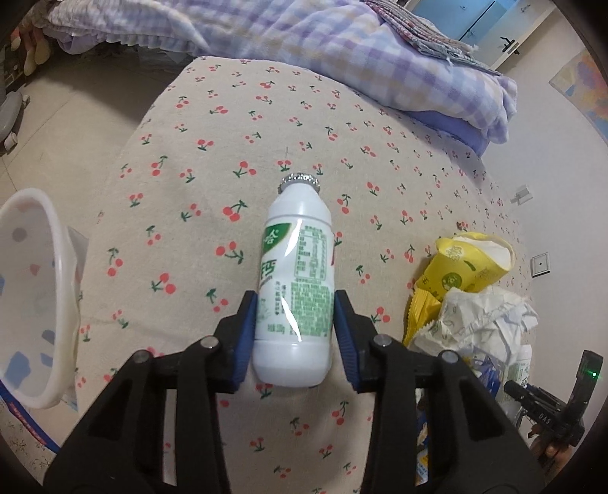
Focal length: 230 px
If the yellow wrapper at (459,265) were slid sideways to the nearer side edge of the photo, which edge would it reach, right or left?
right
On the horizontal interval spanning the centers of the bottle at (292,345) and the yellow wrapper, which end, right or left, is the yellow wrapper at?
right
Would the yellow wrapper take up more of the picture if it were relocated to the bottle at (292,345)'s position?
yes
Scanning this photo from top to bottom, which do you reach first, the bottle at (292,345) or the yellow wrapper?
the yellow wrapper
